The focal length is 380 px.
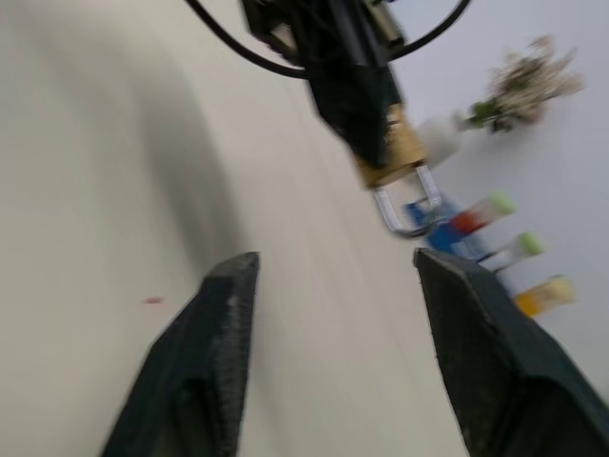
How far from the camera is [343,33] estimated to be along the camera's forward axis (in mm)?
129

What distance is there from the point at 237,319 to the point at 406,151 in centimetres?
9.1

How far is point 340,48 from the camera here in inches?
5.12

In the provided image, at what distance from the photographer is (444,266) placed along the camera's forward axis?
0.083m

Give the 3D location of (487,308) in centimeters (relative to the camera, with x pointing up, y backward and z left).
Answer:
(-1.4, -6.7, -3.4)

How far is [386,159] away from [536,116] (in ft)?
2.807

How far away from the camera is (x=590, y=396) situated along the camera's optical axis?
0.057 m

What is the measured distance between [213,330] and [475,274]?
0.052 metres

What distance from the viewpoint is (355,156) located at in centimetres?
14.2

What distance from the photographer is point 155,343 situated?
0.067m

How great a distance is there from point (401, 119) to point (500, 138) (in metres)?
0.854

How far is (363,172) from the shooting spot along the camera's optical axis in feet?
0.468

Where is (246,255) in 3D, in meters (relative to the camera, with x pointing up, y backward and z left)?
(-0.007, -0.096, 0.014)

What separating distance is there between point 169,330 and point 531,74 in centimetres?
89.1

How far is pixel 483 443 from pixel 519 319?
23 millimetres

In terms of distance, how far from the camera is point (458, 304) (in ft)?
0.246

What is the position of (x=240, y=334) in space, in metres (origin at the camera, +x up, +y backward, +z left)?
(-0.021, -0.074, 0.012)

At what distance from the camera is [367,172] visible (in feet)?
0.464
